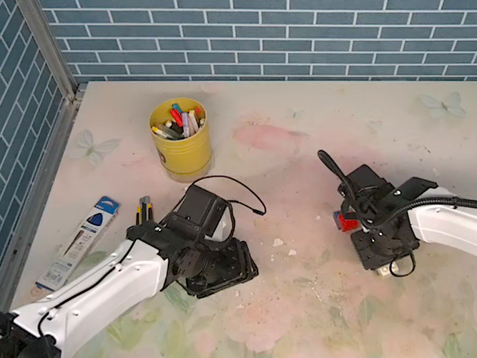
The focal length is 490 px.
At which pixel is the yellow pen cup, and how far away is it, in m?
(180, 128), 1.009 m
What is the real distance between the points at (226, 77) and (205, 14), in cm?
19.0
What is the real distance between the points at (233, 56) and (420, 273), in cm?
65.6
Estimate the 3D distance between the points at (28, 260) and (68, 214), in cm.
11.0
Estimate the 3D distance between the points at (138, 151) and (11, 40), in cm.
34.8
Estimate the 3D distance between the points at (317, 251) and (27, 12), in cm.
80.5
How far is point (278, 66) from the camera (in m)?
1.221
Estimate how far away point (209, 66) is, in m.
1.238
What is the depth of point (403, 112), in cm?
119.5
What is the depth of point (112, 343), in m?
0.843
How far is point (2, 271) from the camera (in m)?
0.975
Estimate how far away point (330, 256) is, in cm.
94.7
